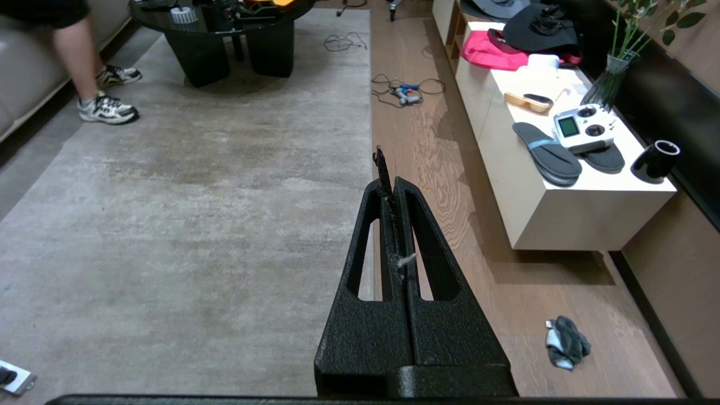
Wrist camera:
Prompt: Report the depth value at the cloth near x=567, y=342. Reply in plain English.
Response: The camera is 1.09 meters from the cloth near x=567, y=342.

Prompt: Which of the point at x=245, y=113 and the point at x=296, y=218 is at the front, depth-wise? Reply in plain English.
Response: The point at x=296, y=218 is nearer.

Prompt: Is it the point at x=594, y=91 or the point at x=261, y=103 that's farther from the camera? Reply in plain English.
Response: The point at x=261, y=103 is further.

